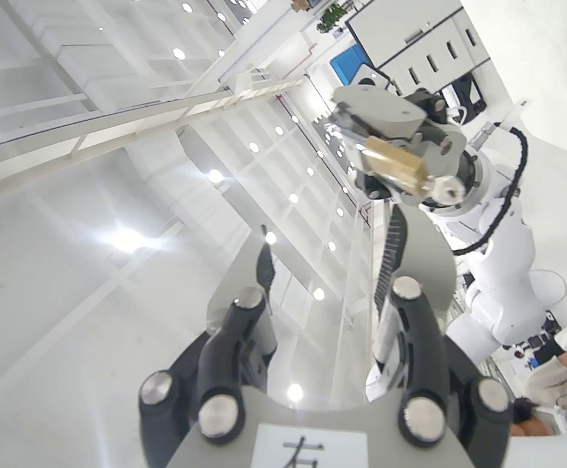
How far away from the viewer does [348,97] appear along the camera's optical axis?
0.171 metres

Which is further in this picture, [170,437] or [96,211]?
[96,211]

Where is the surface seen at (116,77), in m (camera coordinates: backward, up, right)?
(-4.097, 2.251, -2.394)

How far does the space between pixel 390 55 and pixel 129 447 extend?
453.3 cm

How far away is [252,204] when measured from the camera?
539.3 centimetres

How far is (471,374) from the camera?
0.067 m

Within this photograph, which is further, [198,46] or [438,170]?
[198,46]

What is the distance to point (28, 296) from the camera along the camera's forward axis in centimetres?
297.1

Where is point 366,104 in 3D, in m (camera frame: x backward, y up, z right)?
(-0.164, 0.079, 0.050)

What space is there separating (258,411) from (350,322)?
6.256 metres

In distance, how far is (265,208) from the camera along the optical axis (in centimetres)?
549.8

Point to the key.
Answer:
(443, 190)

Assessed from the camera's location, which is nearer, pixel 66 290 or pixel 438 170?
pixel 438 170

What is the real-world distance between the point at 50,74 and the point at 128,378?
3984 mm

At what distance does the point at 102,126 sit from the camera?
11.639 feet

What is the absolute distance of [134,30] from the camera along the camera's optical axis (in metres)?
4.610

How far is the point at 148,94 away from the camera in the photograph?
173.67 inches

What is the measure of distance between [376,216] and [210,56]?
528.5cm
